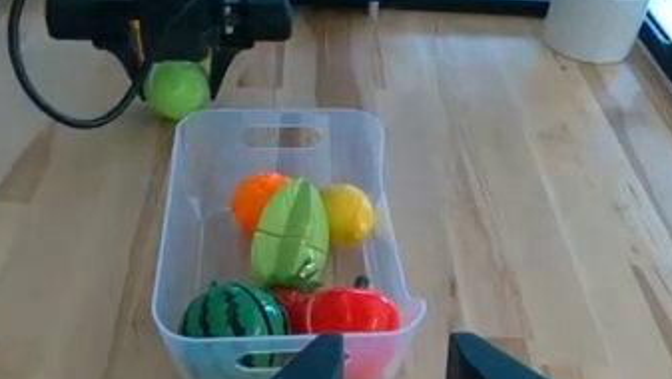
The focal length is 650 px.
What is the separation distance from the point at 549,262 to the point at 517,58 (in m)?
0.296

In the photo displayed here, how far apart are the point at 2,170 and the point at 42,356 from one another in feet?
0.578

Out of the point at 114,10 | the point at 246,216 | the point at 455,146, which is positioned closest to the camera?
the point at 246,216

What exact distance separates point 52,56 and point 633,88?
1.891ft

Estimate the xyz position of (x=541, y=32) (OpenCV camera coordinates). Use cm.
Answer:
(23.1, -17.4, 74.4)

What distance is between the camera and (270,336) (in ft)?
0.992

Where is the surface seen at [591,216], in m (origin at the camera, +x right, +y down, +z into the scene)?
(0.203, 0.022, 0.513)

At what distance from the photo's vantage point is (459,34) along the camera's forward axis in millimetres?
722

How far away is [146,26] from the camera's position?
464 millimetres

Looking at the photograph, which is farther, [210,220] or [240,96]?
[240,96]

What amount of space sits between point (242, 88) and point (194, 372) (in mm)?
352

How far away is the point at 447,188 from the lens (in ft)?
1.718

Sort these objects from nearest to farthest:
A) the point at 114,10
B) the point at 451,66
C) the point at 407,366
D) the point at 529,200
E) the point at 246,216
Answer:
1. the point at 407,366
2. the point at 246,216
3. the point at 114,10
4. the point at 529,200
5. the point at 451,66

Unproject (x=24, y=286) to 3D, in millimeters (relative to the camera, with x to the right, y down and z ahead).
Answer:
(-199, 62, 408)

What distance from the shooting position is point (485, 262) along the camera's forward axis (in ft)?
1.524

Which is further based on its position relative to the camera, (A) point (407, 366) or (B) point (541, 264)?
(B) point (541, 264)

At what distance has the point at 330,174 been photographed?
48.5 cm

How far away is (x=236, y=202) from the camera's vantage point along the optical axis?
1.451 feet

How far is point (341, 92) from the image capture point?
2.032 feet

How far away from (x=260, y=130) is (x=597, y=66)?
0.412 meters

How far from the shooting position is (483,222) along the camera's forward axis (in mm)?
498

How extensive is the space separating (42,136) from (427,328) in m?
0.337

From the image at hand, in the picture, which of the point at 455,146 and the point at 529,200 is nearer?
the point at 529,200
